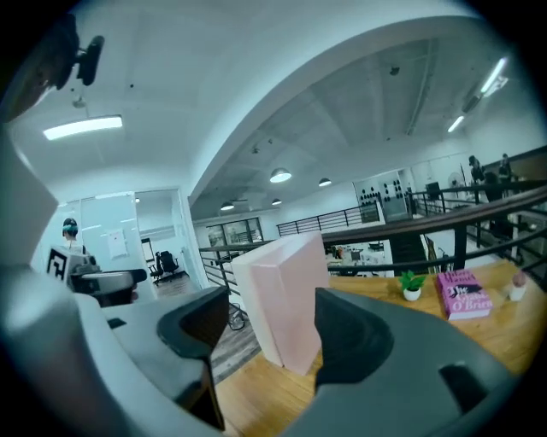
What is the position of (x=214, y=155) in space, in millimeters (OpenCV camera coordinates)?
(-736, -874, 1457)

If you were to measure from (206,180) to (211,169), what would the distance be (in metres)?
0.38

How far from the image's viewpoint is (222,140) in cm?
128.8

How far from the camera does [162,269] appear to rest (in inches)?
151.14

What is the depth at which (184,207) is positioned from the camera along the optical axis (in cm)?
235.6

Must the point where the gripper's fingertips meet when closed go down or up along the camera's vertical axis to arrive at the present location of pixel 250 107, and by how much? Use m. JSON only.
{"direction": "up", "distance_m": 1.105}

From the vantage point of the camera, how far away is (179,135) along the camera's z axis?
2.11 m

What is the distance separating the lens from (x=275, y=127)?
2846mm

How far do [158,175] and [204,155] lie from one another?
1.37 m

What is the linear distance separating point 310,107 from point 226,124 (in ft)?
7.86

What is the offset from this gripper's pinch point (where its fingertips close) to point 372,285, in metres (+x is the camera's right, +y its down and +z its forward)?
(0.459, 0.226, 0.363)

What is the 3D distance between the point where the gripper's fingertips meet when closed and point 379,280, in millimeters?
666

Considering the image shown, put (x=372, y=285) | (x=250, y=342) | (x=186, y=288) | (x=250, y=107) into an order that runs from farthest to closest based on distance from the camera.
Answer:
(x=186, y=288) > (x=250, y=342) > (x=250, y=107) > (x=372, y=285)

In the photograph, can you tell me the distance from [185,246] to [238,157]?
9.570 feet

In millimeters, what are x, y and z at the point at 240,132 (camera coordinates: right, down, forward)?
(-339, -968, 1179)

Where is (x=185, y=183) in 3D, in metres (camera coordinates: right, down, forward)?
(-1.870, -0.869, 2.419)

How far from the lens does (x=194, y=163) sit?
2.10 metres

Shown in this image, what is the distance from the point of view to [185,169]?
242.9 cm

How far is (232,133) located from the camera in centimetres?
115.9

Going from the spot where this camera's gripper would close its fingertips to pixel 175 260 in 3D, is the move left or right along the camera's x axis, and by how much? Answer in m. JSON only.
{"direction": "left", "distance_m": 3.864}

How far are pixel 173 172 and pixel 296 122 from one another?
3.17 metres

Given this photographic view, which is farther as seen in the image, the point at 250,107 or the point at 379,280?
the point at 250,107

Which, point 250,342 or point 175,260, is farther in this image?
point 175,260

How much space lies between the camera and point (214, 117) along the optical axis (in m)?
1.40

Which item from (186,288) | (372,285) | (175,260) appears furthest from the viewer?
(175,260)

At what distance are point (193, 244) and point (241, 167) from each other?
3.12 m
